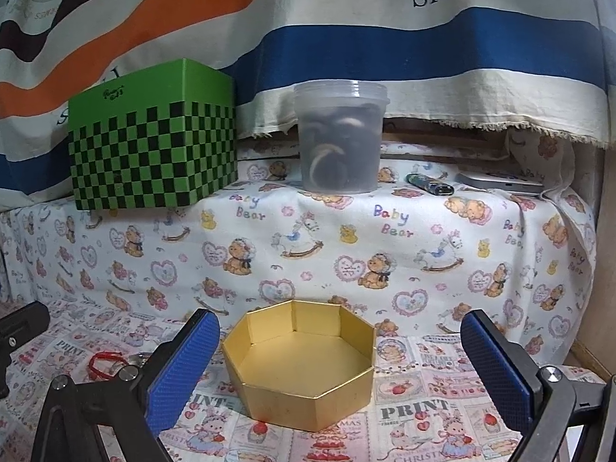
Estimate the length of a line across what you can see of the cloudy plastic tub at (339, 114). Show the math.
Physical size ≈ 7.7 cm
Edge pixels: (299, 136), (381, 136)
Apparent size = 381 - 299 = 82 px
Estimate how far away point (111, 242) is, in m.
0.259
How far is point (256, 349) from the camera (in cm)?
25.1
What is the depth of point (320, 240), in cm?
25.9
